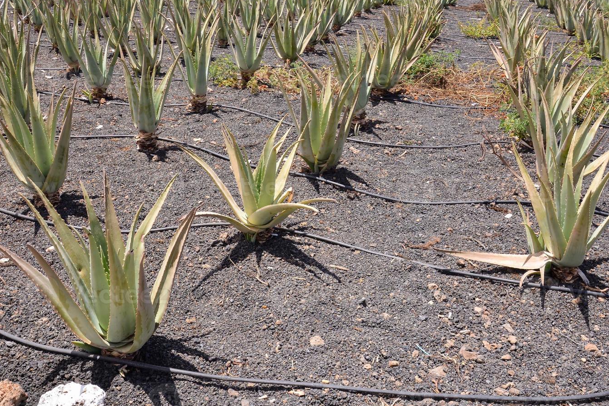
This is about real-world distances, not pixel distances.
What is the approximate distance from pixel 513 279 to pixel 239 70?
302 centimetres

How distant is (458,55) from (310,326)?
15.6ft

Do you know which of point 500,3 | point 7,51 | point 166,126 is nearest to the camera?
point 7,51

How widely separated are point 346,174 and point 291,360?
1.44 m

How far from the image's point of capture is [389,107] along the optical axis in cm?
402

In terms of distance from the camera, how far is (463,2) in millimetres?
10915

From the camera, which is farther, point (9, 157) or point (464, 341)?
point (9, 157)

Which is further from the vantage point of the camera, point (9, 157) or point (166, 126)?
point (166, 126)

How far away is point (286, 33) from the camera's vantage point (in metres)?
4.55

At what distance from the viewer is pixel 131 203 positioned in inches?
100

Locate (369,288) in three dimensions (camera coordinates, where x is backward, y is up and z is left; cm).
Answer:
(-204, -35, -27)

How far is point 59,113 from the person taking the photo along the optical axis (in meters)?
3.46

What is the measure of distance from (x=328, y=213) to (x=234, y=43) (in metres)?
2.40

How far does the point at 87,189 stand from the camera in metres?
2.64

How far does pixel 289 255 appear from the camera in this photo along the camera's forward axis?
2204 millimetres

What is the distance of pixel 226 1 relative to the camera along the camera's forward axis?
4600 millimetres

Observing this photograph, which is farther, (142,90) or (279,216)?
(142,90)

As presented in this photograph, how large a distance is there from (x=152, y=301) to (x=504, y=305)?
1.34m

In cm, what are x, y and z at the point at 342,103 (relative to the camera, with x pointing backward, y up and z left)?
(-262, 52, -20)

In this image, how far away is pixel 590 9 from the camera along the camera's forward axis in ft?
21.8

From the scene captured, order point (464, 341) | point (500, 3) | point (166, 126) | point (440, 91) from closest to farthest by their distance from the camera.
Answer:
point (464, 341)
point (166, 126)
point (440, 91)
point (500, 3)

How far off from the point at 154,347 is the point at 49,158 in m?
1.15

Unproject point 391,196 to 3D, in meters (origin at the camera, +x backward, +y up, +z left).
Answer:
(-2.75, 0.04, -0.48)
